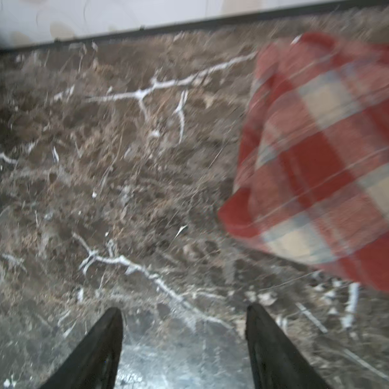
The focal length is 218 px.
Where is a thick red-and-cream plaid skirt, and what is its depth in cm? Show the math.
Pixel: (361, 152)
Edges: (356, 281), (373, 43)
Span in the image = sqrt((373 - 356)**2 + (281 - 43)**2) = 239 px
Physical span ~ 19.6 cm
Depth = focal length * physical span / span in the image = 218 * 19.6 / 239 = 17.9 cm
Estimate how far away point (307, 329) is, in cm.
20.0
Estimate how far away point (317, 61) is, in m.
0.20
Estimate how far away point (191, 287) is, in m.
0.24
